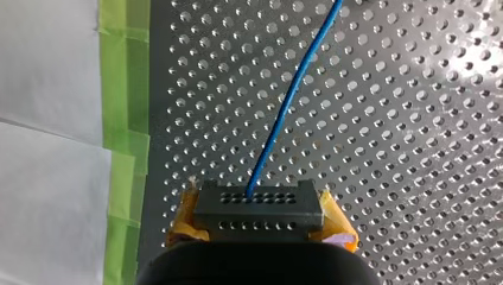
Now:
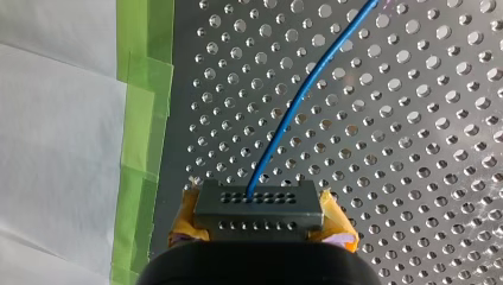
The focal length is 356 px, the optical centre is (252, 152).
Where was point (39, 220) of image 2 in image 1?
[34, 265]
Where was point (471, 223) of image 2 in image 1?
[385, 245]
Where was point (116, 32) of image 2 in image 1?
[101, 112]
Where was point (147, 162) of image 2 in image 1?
[130, 211]
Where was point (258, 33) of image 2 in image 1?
[214, 112]
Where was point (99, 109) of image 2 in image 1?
[87, 171]
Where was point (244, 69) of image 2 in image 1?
[206, 137]
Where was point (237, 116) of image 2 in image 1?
[202, 173]
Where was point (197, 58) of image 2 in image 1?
[168, 130]
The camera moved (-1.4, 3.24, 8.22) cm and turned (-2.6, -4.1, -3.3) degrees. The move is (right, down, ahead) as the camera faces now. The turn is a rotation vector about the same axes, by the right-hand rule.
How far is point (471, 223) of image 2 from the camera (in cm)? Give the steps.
In image 1: (385, 245)
Lens distortion: small
With the camera's turn undone = (385, 245) rotated by (2.6, 4.1, 3.3) degrees = (408, 239)
Disparity in x = 408 - 471 = -63 px
Pixels from centre = 408 - 252 = 156 px
Depth = (focal length × move right - pixels from centre × move ahead) / disparity = (356 × (-1.4) - 156 × 8.22) / (-63) = (-498.4 - 1282.32) / (-63) = -1780.72 / (-63) = 28.3 cm
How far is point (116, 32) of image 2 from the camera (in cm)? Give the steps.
In image 1: (101, 112)
Lens distortion: small
With the camera's turn undone = (101, 112) rotated by (2.6, 4.1, 3.3) degrees = (132, 89)
Disparity in y = 89 - 32 = 57 px
Pixels from centre = 89 - 152 = -63 px
Depth = (focal length × move down - pixels from centre × move ahead) / disparity = (356 × 3.24 - (-63) × 8.22) / 57 = (1153.44 - (-517.86)) / 57 = 1671.3 / 57 = 29.3 cm
